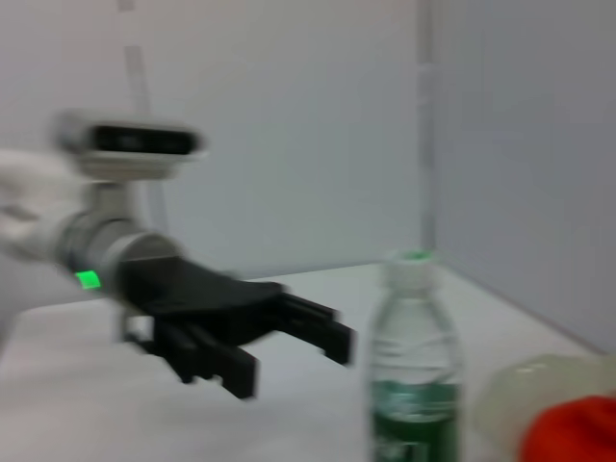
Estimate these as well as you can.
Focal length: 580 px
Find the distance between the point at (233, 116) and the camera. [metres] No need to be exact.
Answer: Around 0.80 metres.
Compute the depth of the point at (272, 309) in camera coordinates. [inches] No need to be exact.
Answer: 15 inches from the camera.
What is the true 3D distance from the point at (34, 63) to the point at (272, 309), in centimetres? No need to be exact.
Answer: About 53 centimetres.
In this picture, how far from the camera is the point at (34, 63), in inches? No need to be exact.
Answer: Estimated at 28 inches.
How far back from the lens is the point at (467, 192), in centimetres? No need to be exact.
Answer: It's 80 centimetres away.
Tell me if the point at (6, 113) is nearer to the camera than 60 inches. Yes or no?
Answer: Yes
